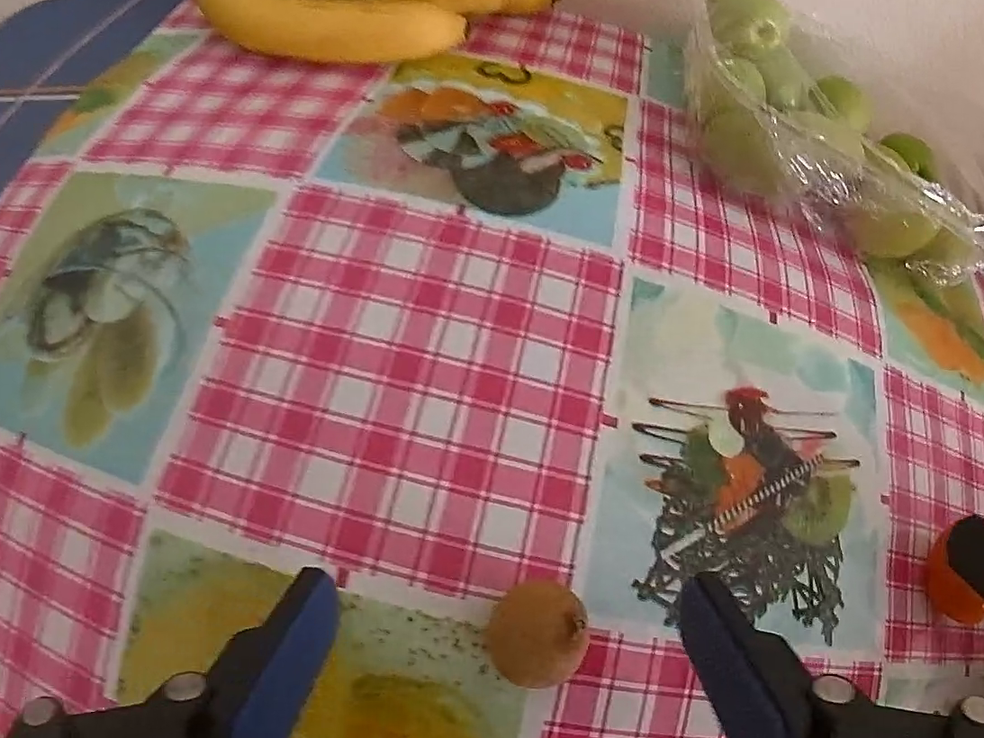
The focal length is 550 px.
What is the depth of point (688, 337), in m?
0.183
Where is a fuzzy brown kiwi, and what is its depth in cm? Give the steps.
Location: (537, 634)
Opposite edges: (489, 614), (586, 653)
Apparent size = sqrt((586 - 489)**2 + (653 - 614)**2) = 105 px
Actual size ~ 2.5 cm
Depth = focal length * actual size / apparent size = 550 * 2.5 / 105 = 13.1 cm
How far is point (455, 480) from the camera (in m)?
0.154
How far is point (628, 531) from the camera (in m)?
0.156
